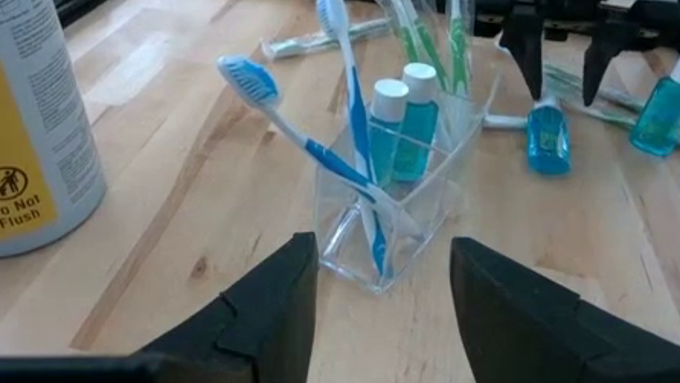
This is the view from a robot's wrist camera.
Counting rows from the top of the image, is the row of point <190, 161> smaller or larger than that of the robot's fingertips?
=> smaller
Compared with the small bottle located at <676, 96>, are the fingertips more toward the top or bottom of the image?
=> bottom
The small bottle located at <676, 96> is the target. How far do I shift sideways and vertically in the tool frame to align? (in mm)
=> right 274 millimetres, down 28 millimetres
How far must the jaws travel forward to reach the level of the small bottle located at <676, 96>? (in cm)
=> 31.6 centimetres
